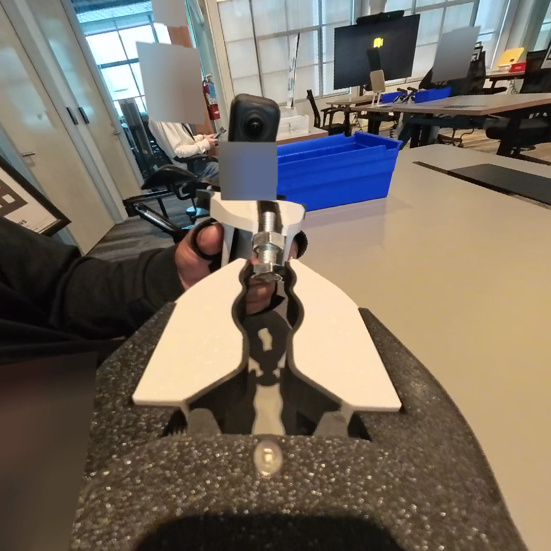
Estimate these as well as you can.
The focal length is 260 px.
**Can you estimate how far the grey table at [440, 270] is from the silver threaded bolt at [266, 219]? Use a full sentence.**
distance from the silver threaded bolt at [266, 219] to the grey table at [440, 270] is roughly 27.9 cm

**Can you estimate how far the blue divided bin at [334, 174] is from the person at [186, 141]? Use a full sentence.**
distance from the person at [186, 141] to the blue divided bin at [334, 174] is roughly 169.1 cm

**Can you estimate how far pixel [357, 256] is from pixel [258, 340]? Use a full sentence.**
distance from pixel [258, 340] to pixel [357, 256] is roughly 19.5 cm

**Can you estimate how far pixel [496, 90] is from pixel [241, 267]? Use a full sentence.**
distance from pixel [241, 267] to pixel [496, 90] is roughly 606.7 cm

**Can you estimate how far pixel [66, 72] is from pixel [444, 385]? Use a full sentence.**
distance from pixel [444, 385] to pixel [66, 72] is roughly 406.3 cm

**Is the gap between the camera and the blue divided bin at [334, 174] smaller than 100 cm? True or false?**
True.

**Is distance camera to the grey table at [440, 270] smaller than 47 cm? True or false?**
True.

